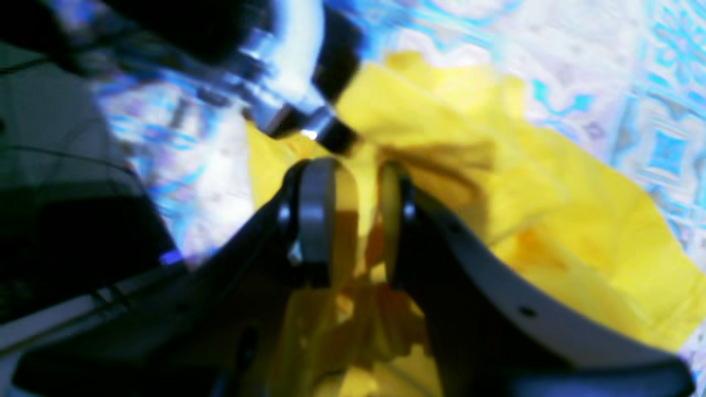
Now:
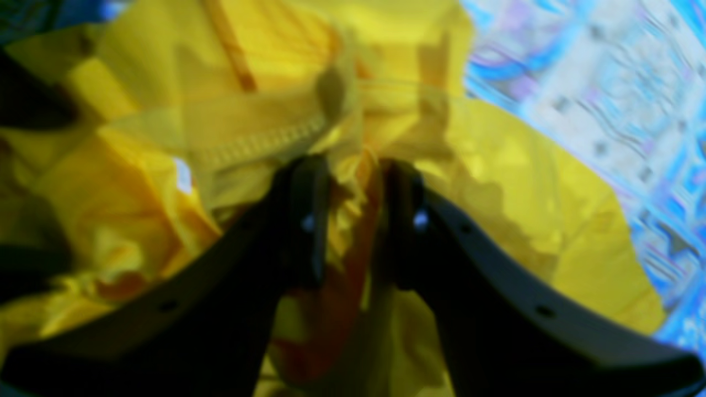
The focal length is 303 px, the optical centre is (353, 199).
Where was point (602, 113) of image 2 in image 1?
[562, 25]
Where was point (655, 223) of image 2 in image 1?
[646, 89]
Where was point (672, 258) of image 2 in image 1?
[677, 115]
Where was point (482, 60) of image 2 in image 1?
[468, 15]
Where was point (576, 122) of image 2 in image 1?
[546, 35]
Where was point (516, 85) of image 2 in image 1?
[495, 23]
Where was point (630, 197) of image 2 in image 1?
[613, 74]
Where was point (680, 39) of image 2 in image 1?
out of view
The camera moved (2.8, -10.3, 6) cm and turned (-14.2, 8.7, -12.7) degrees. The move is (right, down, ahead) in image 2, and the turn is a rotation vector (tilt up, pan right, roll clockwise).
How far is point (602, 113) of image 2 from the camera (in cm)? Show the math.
Same point in image 1: (562, 25)
Lens distortion: small
Corrected for the turn = (562, 25) rotated by (14.2, -8.7, 12.7) degrees = (570, -13)
Parallax in y = -13 − 113 = -126 px
Pixels from centre = -13 − 199 = -212 px
Depth = (focal length × move down − pixels from centre × move ahead) ÷ parallax = (303 × (-10.3) − (-212) × 6) ÷ (-126) = (-3120.9 − (-1272)) ÷ (-126) = -1848.9 ÷ (-126) = 14.7 cm
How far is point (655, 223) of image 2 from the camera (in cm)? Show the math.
Same point in image 1: (646, 89)
Lens distortion: small
Corrected for the turn = (646, 89) rotated by (14.2, -8.7, 12.7) degrees = (613, 80)
Parallax in y = 80 − 223 = -143 px
Pixels from centre = 80 − 199 = -119 px
Depth = (focal length × move down − pixels from centre × move ahead) ÷ parallax = (303 × (-10.3) − (-119) × 6) ÷ (-143) = (-3120.9 − (-714)) ÷ (-143) = -2406.9 ÷ (-143) = 16.8 cm
